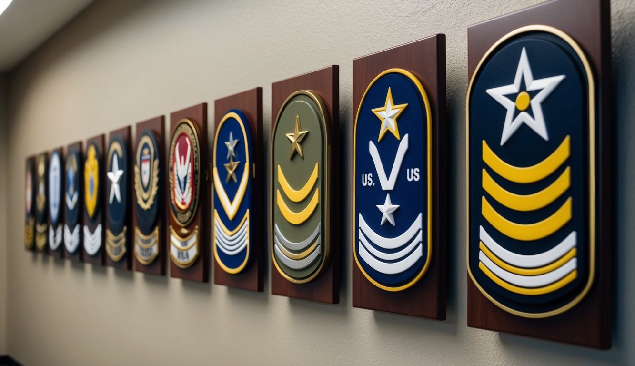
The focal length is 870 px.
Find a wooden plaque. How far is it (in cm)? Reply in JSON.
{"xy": [415, 184], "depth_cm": 124.7}
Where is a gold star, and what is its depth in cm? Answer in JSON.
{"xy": [389, 116], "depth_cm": 129.3}
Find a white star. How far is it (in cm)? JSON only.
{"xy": [525, 100], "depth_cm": 111.0}
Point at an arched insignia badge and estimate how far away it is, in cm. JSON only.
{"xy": [533, 173], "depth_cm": 110.3}
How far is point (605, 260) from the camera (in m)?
1.045
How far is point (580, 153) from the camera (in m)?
1.058
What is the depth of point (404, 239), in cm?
126.4
